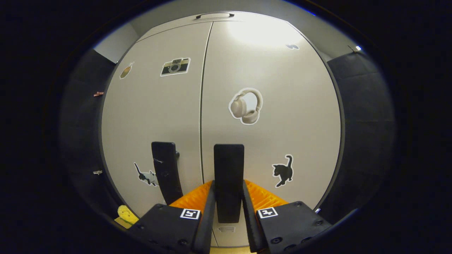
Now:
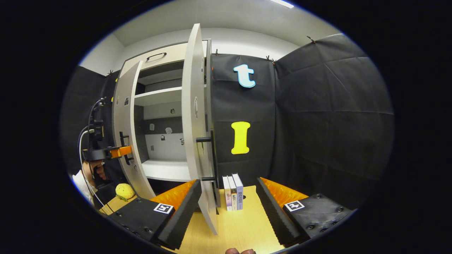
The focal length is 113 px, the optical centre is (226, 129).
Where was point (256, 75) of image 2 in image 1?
hidden
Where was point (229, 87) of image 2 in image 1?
hidden
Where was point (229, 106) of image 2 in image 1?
hidden
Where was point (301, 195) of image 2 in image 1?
on the gripper
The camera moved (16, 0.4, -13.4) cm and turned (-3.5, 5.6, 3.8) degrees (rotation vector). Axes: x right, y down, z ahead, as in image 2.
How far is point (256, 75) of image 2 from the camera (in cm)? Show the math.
Match in image 1: hidden, so can't triangulate
Depth by eye ≈ 85.9 cm
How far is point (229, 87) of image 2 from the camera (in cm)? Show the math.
Match in image 1: hidden, so can't triangulate
Depth by eye ≈ 82.7 cm
